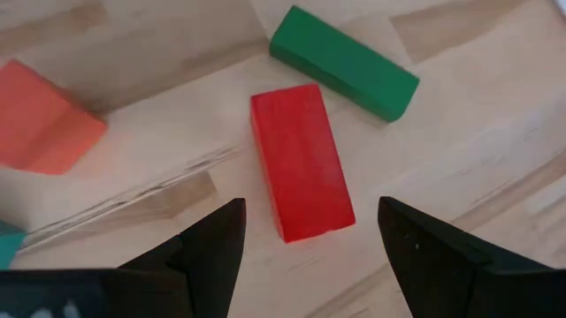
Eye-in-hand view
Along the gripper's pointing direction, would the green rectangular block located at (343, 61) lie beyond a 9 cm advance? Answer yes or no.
No.
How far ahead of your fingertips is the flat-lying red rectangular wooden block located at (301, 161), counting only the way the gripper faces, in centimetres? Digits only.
1.3
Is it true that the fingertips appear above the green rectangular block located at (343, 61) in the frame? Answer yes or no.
No.
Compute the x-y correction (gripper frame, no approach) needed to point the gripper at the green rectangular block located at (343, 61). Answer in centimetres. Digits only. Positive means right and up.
+1.6, +5.1
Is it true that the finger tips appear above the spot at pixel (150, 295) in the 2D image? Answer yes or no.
Yes.
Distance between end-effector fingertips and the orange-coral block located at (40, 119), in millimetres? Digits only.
104
